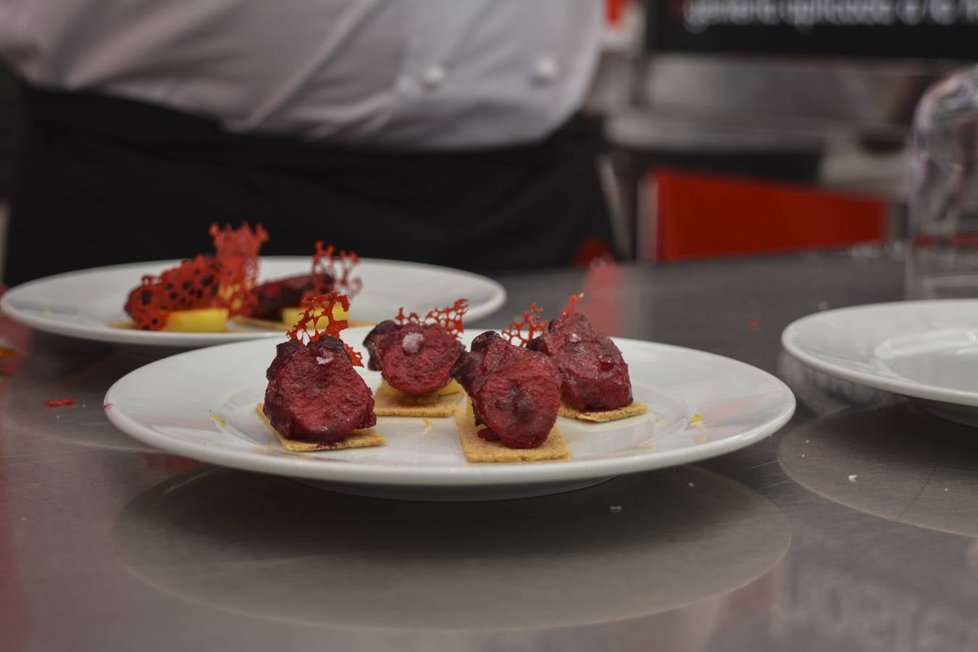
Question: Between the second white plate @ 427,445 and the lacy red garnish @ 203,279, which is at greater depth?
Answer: The lacy red garnish.

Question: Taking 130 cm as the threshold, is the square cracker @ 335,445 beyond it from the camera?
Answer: No.

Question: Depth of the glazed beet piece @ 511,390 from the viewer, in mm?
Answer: About 725 mm.

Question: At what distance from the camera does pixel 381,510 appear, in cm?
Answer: About 70.7 cm.

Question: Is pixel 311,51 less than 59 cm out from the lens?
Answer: No.

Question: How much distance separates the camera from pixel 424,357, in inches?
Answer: About 31.0 in.

